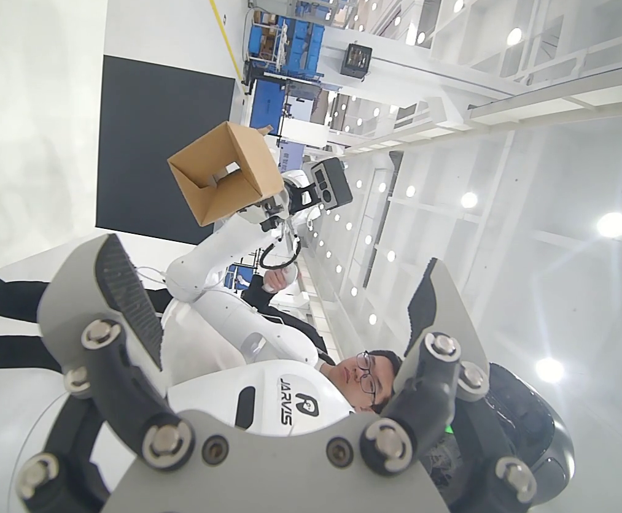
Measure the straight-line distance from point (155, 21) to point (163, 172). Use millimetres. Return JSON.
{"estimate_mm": 1775}
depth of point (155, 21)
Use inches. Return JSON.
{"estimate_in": 79.9}
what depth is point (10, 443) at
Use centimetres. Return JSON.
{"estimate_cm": 28.8}
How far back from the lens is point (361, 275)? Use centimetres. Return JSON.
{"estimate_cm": 756.4}
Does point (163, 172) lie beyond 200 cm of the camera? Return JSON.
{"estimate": false}
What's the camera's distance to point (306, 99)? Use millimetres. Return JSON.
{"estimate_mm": 6902}
